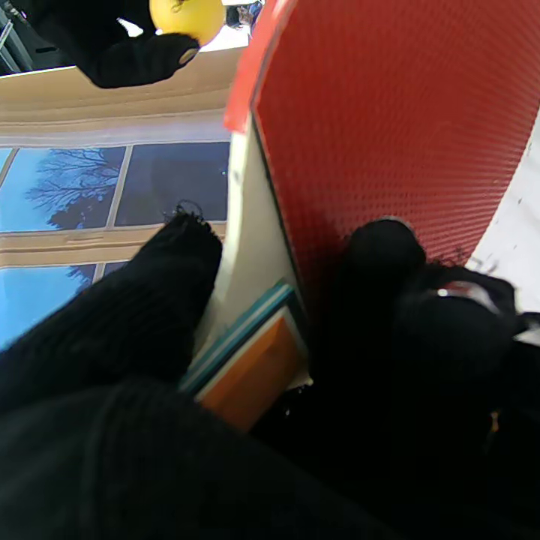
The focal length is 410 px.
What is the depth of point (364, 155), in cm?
9.8
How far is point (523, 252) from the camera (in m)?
0.351
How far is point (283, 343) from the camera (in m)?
0.092
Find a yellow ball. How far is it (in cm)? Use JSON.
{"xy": [184, 23], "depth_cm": 21.4}
